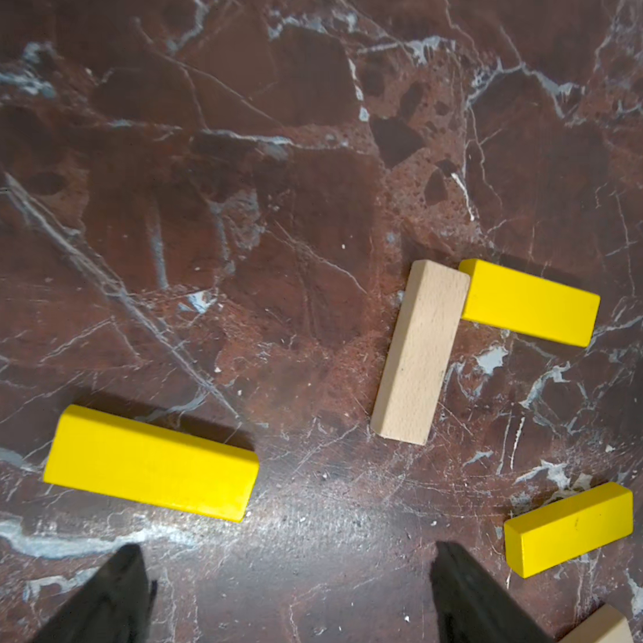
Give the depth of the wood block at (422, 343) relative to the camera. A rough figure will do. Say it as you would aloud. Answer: twenty centimetres
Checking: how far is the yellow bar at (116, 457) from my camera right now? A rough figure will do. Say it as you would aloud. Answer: seventeen centimetres
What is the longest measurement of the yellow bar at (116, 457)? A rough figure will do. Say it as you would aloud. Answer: nine centimetres
